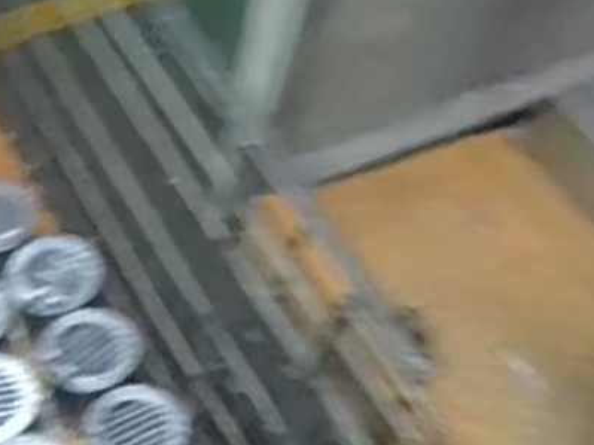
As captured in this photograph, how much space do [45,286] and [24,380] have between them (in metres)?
0.102

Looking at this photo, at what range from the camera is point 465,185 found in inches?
23.68

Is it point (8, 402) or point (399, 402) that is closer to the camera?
point (399, 402)

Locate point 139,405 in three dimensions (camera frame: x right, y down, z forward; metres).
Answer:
(-0.141, 0.165, 0.769)

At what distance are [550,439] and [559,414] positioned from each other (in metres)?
0.016

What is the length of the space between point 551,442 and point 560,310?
0.280 ft

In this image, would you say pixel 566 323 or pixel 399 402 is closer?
pixel 399 402

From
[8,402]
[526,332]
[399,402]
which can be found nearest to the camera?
[399,402]

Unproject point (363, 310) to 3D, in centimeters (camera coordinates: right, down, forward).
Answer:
(3.2, 4.3, 43.6)

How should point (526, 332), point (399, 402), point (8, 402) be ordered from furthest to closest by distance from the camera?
1. point (8, 402)
2. point (526, 332)
3. point (399, 402)

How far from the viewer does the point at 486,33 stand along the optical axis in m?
0.618

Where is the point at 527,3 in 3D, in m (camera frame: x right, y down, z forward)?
(0.147, -0.141, 0.623)

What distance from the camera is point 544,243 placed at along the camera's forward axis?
22.87 inches

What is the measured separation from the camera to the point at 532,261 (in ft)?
1.878

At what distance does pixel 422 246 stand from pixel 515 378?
0.100m

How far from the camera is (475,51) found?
626 millimetres

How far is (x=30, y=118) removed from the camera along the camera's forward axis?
0.894 meters

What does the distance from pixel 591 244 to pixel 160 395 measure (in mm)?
388

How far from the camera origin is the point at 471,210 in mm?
592

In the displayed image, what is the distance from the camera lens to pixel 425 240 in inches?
22.60

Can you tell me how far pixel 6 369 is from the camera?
0.769m

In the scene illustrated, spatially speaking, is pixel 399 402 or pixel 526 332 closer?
pixel 399 402

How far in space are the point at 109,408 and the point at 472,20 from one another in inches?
17.06
